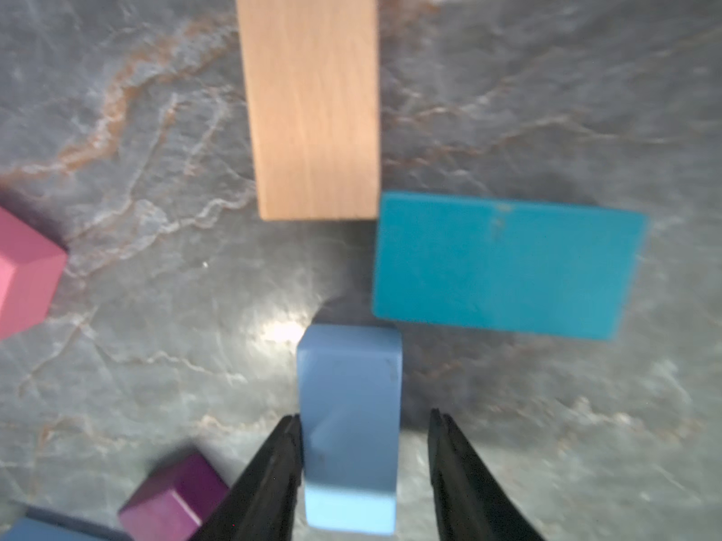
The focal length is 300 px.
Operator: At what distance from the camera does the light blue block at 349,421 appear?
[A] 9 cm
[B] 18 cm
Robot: A
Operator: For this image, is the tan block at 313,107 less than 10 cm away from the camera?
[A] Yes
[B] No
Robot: A
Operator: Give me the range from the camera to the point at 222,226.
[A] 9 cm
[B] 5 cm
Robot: A
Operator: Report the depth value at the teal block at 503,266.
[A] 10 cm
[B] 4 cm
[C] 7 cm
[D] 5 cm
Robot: C
